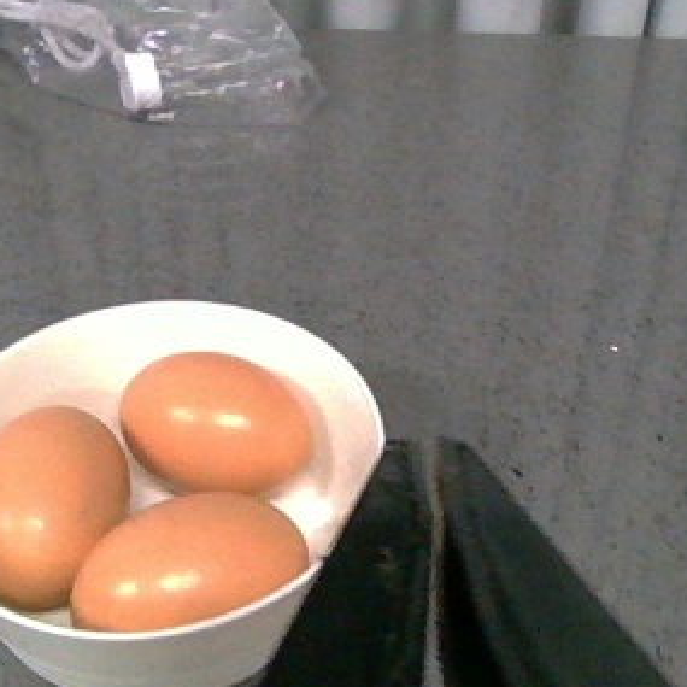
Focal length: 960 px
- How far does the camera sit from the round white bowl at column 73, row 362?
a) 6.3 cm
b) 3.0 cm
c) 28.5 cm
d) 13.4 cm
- c
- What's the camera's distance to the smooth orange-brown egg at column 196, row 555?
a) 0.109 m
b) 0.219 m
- b
